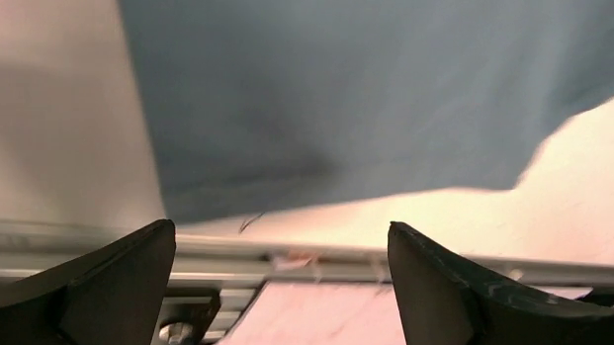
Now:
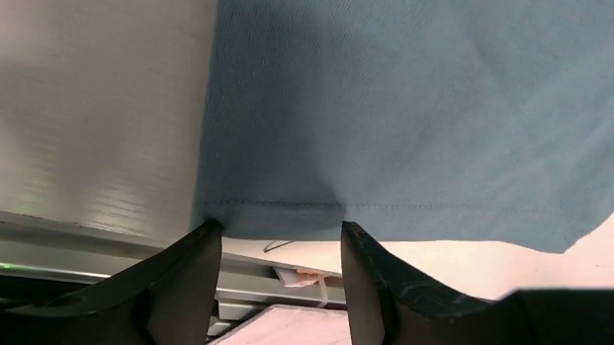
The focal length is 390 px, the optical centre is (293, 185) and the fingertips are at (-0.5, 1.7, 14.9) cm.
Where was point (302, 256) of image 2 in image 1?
[278, 231]
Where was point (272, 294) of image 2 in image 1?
[264, 275]
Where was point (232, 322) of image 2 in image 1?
[239, 310]
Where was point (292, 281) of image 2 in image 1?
[284, 261]
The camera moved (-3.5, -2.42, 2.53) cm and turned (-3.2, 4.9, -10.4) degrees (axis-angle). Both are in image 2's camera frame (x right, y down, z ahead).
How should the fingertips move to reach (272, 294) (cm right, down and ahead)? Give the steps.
In image 1: (264, 275)
Lens distortion: small
With the camera's turn undone = (264, 275) rotated by (3.2, -4.9, 10.4) degrees = (217, 244)
Shift in x = 217 - 272 = -55 px
Pixels from centre = 217 - 293 = -76 px
Depth = (focal length * move right - pixels from centre * move ahead) / shift = (390 * (-3.5) - (-76) * 2.53) / (-55) = (-1365 - (-192.28)) / (-55) = -1172.72 / (-55) = 21.3 cm
Right of the camera = (x - centre x) * depth / focal length = (272 - 293) * 21.3 / 390 = -1.1 cm
Down from the camera = (y - centre y) * depth / focal length = (294 - 185) * 21.3 / 390 = 6.0 cm
Offset = (right, down, depth) - fingertips = (-1.1, 6.0, 21.3) - (-0.5, 1.7, 14.9) = (-0.6, 4.3, 6.4) cm
If I closed now, would that point be between the fingertips? no
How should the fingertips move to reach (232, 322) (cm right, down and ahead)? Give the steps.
In image 1: (239, 310)
Lens distortion: small
With the camera's turn undone = (239, 310) rotated by (3.2, -4.9, 10.4) degrees = (186, 274)
Shift in y = 274 - 322 = -48 px
Pixels from centre = 274 - 185 = 89 px
Depth = (focal length * move down - pixels from centre * move ahead) / shift = (390 * (-2.42) - 89 * 2.53) / (-48) = (-943.8 - 225.17) / (-48) = -1168.97 / (-48) = 24.4 cm
Right of the camera = (x - centre x) * depth / focal length = (232 - 293) * 24.4 / 390 = -3.8 cm
Down from the camera = (y - centre y) * depth / focal length = (322 - 185) * 24.4 / 390 = 8.6 cm
Offset = (right, down, depth) - fingertips = (-3.8, 8.6, 24.4) - (-0.5, 1.7, 14.9) = (-3.3, 6.9, 9.5) cm
If I closed now, would that point be between the fingertips? no
